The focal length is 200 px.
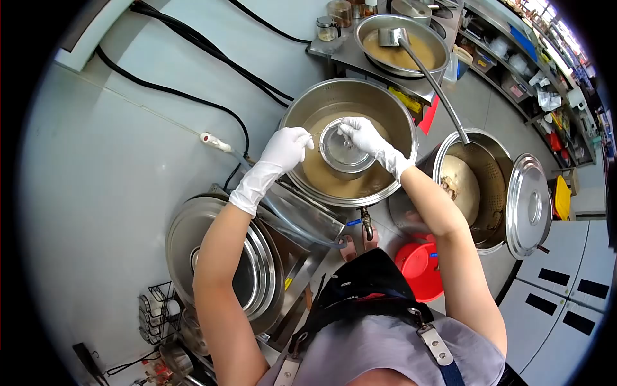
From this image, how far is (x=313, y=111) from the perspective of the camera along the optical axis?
69.6 centimetres

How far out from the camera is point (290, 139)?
1.045ft

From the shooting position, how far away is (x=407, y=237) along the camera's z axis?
50.58 inches

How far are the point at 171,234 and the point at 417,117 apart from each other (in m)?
1.029

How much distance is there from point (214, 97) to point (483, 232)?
3.738ft

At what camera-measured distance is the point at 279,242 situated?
24.12 inches

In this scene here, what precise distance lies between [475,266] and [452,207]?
109 mm

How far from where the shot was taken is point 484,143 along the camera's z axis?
21.82 inches

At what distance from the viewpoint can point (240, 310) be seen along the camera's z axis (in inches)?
10.09

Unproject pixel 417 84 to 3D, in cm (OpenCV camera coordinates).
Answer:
(35.7, -43.7, 56.8)

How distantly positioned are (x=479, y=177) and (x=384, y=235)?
0.764 meters

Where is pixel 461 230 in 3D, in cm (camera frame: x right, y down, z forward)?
(23.5, 4.6, 26.6)

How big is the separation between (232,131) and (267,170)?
0.438 m

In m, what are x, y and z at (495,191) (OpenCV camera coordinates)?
(0.762, -0.051, 0.610)

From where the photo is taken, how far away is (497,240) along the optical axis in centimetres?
52.9

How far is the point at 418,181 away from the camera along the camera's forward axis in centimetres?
32.9

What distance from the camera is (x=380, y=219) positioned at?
131.4cm

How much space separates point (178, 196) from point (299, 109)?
514mm

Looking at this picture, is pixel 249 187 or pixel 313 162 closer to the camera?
pixel 249 187
